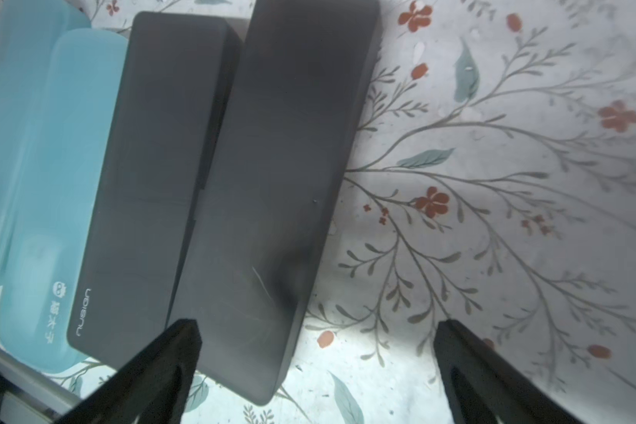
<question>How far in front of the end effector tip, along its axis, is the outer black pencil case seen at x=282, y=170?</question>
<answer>2.4in</answer>
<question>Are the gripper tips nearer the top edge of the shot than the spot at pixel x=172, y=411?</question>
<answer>Yes</answer>
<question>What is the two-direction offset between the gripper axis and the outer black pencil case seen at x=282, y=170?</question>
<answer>Left 0.7in and up 1.5in</answer>
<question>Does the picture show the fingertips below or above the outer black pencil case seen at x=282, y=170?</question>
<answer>Below</answer>
